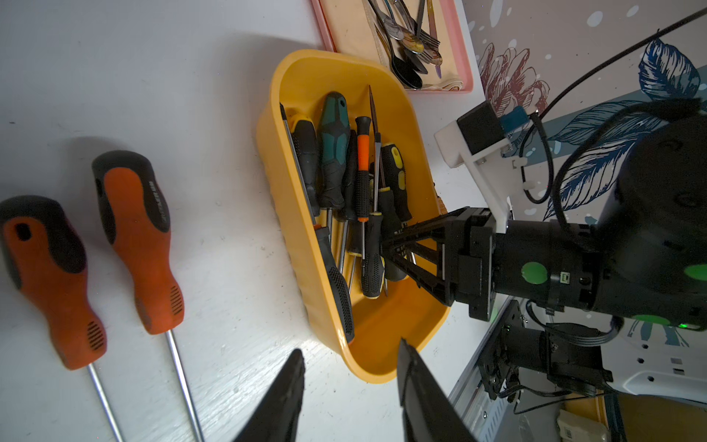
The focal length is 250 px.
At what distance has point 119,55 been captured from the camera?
0.161 metres

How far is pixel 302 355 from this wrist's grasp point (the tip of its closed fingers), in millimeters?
20

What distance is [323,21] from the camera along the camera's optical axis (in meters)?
0.269

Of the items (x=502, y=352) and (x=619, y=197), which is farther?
(x=502, y=352)

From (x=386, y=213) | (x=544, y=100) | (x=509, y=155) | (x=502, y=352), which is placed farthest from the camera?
(x=544, y=100)

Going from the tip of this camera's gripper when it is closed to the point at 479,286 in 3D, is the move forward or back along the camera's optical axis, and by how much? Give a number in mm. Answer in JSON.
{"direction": "forward", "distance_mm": 76}

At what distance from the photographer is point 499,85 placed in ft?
2.076

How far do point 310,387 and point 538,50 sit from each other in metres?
0.764

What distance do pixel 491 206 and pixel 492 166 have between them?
2.9cm

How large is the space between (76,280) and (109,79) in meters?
0.117

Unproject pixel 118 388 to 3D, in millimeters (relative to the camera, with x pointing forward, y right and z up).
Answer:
(142, -135, -93)

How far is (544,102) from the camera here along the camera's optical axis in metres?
0.583

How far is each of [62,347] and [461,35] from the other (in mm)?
662

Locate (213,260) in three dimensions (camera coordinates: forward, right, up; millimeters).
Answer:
(181, -101, -30)

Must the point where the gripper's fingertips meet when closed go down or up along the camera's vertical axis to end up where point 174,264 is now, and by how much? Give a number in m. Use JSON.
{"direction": "up", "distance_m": 0.020}

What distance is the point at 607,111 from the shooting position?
0.517m

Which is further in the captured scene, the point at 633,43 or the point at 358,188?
the point at 633,43

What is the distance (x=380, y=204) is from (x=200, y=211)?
15.7 cm

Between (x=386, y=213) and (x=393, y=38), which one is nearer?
(x=386, y=213)

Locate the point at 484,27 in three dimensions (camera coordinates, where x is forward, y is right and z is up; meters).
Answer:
(0.623, 0.336, 0.446)

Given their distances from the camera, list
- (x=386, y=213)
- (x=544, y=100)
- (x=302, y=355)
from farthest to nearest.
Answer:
1. (x=544, y=100)
2. (x=386, y=213)
3. (x=302, y=355)

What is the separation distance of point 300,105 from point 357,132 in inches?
2.32

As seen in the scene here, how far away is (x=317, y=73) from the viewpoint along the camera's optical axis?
0.662 feet

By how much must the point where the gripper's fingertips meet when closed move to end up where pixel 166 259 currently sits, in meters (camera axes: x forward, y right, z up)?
(0.054, -0.111, 0.026)

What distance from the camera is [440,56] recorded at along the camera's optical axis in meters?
0.408

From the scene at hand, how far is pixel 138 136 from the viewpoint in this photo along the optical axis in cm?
16.2

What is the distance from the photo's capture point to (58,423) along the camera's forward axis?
127mm
